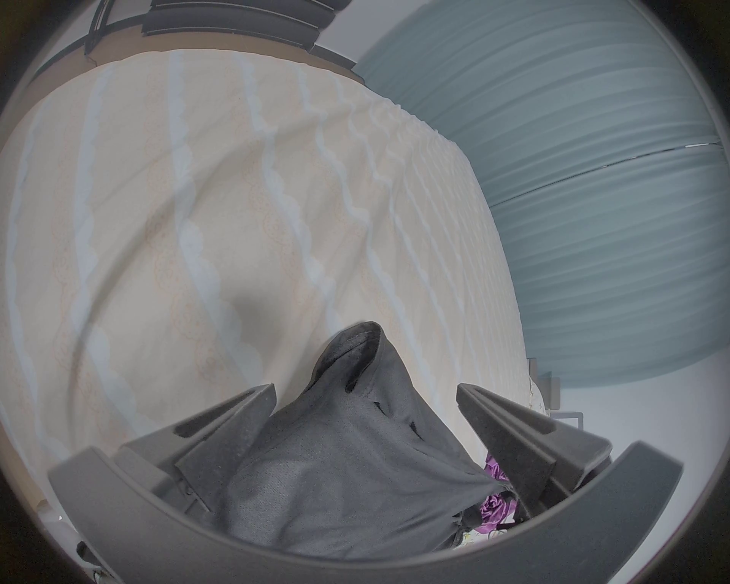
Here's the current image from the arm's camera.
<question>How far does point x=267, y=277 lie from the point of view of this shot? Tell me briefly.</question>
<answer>Close to 12.4 cm.</answer>
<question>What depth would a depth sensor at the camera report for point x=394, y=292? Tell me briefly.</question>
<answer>It's 21.1 cm away.</answer>
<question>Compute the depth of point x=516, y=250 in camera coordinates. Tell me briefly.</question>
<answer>112.6 cm from the camera.</answer>
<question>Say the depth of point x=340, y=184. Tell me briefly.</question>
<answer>Maybe 18.5 cm.</answer>
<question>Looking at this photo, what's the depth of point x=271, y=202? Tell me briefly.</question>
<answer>That's 13.4 cm.</answer>
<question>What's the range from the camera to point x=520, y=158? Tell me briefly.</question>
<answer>Around 86.3 cm.</answer>
